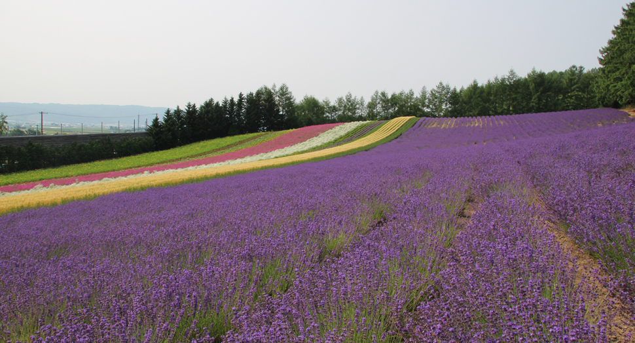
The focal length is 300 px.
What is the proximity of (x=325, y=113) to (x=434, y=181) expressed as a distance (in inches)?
2789

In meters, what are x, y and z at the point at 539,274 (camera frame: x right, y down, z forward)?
(1.33, 0.61, 1.82)

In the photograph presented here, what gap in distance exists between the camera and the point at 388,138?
26016 mm

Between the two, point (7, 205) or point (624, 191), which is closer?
point (624, 191)

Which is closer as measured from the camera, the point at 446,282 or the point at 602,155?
the point at 446,282

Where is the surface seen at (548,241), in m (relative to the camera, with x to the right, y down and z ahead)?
(1.61, 0.49, 2.12)

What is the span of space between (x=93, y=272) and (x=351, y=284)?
2067 millimetres

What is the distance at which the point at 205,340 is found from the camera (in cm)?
165

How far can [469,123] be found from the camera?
29891 millimetres

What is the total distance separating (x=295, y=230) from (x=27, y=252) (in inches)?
119

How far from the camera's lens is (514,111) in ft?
178

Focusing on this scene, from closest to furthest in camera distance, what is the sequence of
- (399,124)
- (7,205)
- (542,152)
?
(542,152) → (7,205) → (399,124)

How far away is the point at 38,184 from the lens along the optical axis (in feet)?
50.9

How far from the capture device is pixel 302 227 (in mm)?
3246

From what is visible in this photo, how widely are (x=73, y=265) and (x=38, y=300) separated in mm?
649

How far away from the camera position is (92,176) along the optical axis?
17797 mm

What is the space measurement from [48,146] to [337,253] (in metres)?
33.9

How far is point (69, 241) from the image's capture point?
3.57 m

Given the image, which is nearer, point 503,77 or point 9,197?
point 9,197

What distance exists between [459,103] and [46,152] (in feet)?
217

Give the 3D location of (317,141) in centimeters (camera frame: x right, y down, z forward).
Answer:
(-3, -293, 3031)

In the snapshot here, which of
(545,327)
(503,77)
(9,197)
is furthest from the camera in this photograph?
(503,77)

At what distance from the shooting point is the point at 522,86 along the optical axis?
5347 cm
